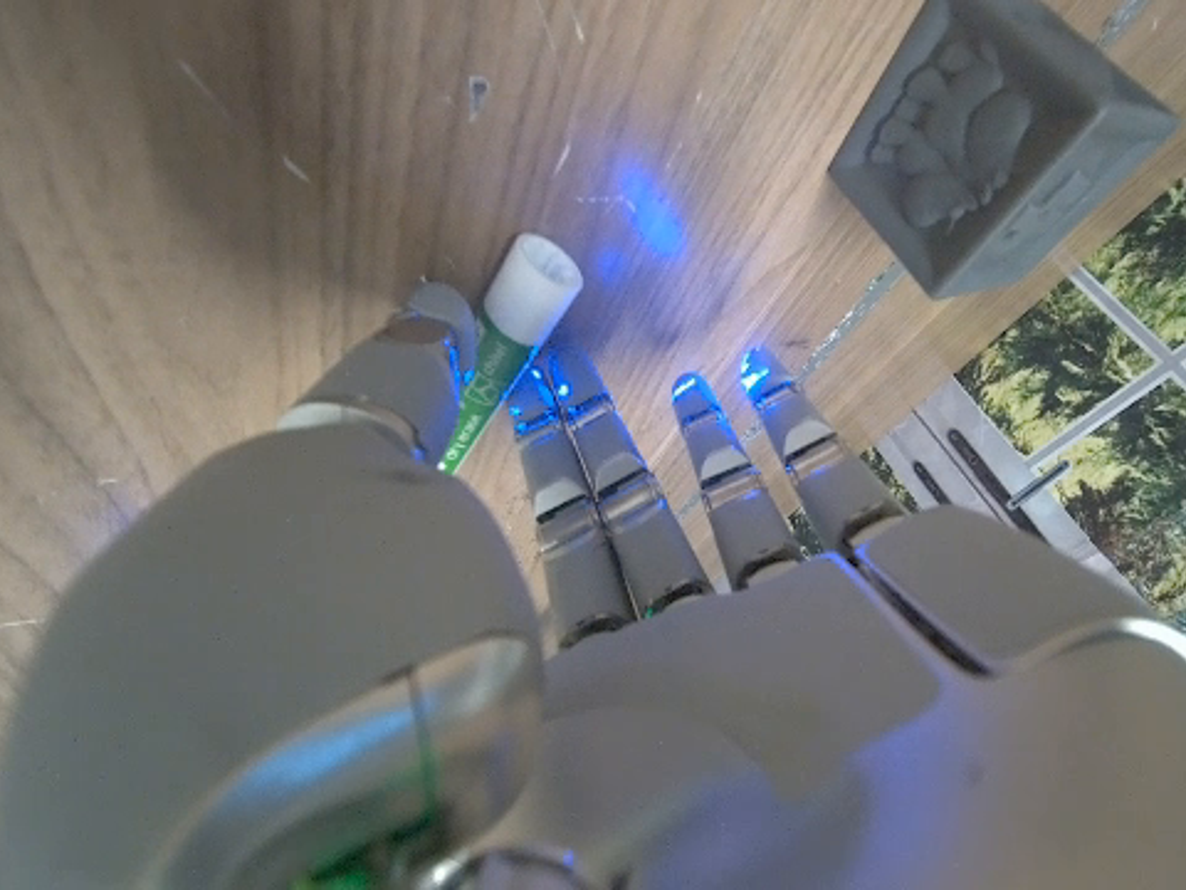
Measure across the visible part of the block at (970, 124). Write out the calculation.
Real size ≈ 6.8 cm
Edge pixels: (898, 52), (1073, 227)
Size in the image = sqrt((1073 - 898)^2 + (227 - 52)^2) = 247 px
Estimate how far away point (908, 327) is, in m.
0.34
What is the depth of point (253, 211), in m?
0.10
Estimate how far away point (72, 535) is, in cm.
14.2
